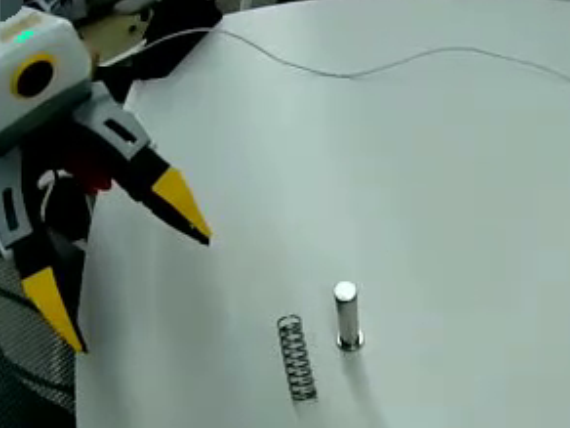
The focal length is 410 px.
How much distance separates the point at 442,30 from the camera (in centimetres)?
55.9

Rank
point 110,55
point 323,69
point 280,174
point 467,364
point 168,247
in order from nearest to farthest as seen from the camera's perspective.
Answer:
point 467,364, point 168,247, point 280,174, point 323,69, point 110,55

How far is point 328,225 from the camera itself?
1.033 feet

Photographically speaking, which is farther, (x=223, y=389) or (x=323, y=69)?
(x=323, y=69)

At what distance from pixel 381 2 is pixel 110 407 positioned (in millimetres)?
715

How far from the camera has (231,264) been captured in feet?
1.003

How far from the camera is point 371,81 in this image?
45.9 cm

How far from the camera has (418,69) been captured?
47.1cm

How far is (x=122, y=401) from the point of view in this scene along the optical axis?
0.245 meters

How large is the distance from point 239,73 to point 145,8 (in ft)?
7.145

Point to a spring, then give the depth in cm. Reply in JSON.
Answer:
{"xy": [297, 360], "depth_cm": 24.3}

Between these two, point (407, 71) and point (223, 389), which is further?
point (407, 71)

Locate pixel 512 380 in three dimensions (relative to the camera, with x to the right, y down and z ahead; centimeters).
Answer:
(13.3, 10.1, 20.6)

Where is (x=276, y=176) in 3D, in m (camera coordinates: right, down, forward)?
(-0.008, -0.032, 0.364)

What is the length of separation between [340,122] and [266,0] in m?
2.342

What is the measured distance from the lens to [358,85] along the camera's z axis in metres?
0.457

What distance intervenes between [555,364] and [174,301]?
0.873 ft

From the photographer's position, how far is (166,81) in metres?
0.547
